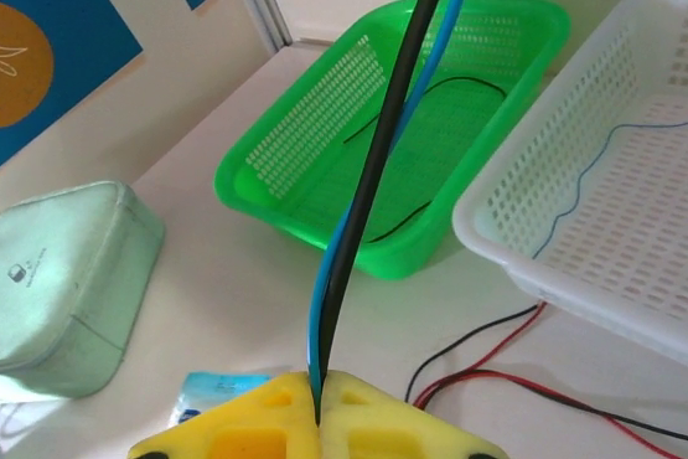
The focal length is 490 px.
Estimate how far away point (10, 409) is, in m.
0.553
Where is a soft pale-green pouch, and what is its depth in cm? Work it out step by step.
Location: (29, 288)
Endpoints: (1, 398), (76, 186)
Apparent size = √((76 − 1)² + (398 − 186)²) = 225 px
Actual size ≈ 26.2 cm
Depth = focal length × actual size / apparent size = 490 × 26.2 / 225 = 57.1 cm
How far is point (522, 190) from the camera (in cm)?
40.8
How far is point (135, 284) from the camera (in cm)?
57.8
